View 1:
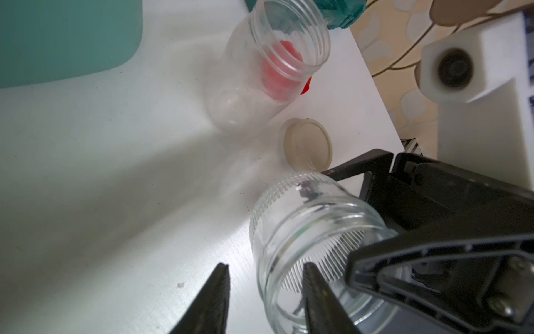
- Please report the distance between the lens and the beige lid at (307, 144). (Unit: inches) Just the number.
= 10.7
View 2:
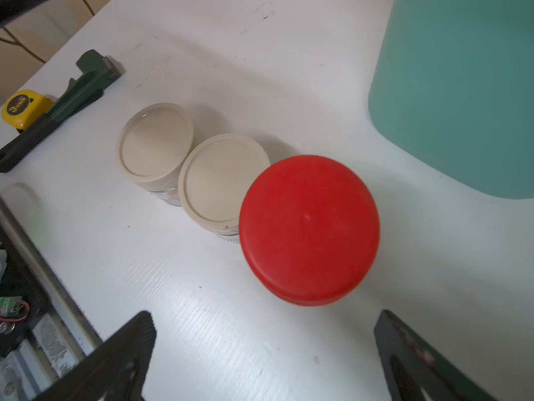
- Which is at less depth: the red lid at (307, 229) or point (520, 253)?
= red lid at (307, 229)
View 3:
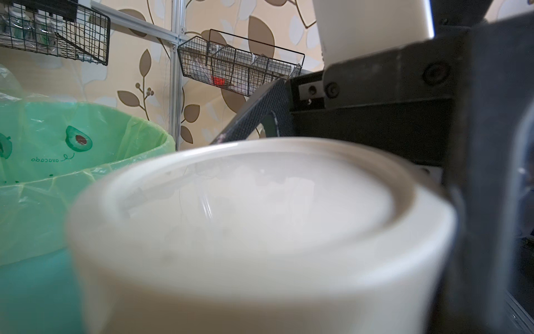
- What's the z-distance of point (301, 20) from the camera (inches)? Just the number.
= 23.6
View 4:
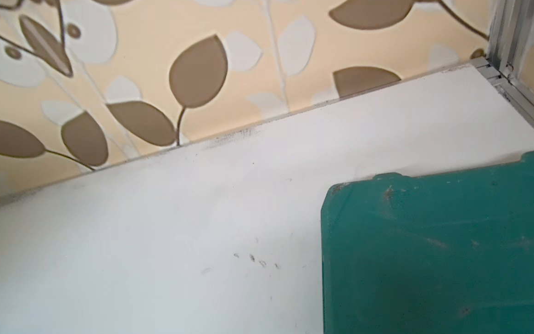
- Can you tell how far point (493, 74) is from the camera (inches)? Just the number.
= 16.3
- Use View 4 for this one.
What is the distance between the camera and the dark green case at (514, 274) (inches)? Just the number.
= 7.2
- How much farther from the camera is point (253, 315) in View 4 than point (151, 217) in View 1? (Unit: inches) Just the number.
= 4.0
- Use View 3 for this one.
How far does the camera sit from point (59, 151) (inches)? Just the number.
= 12.0
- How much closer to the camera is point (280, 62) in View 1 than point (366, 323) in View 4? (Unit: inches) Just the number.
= 2.4
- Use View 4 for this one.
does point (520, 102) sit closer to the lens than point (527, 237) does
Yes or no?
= no
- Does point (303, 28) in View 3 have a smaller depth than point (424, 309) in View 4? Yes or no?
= no
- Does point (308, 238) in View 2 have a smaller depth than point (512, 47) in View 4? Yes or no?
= yes
